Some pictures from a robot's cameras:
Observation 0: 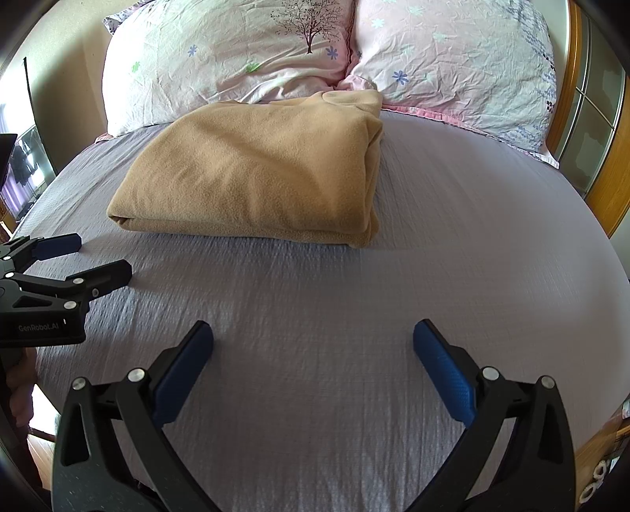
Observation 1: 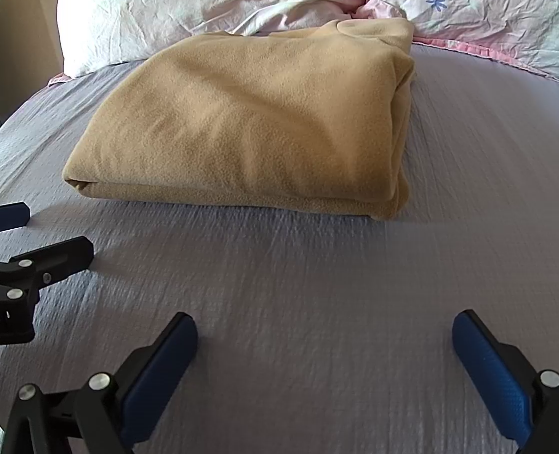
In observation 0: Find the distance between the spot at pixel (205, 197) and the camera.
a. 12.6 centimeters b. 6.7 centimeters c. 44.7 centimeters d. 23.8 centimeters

a. 12.6 centimeters

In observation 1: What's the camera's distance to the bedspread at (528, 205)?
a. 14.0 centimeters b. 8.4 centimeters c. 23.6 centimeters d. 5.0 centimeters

a. 14.0 centimeters

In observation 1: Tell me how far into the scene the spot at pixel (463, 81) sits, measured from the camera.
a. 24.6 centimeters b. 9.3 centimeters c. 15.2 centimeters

a. 24.6 centimeters

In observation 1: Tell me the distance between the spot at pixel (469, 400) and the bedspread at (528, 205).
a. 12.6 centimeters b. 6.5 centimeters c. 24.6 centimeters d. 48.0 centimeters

a. 12.6 centimeters

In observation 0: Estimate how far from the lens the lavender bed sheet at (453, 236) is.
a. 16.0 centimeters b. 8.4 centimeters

a. 16.0 centimeters

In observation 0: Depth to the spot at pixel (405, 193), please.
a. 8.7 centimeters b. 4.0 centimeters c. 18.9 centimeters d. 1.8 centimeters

c. 18.9 centimeters

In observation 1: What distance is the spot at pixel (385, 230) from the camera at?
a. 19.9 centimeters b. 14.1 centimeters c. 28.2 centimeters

b. 14.1 centimeters

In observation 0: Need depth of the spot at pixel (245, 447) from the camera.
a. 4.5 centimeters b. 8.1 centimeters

b. 8.1 centimeters

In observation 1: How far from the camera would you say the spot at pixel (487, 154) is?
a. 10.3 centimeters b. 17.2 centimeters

b. 17.2 centimeters

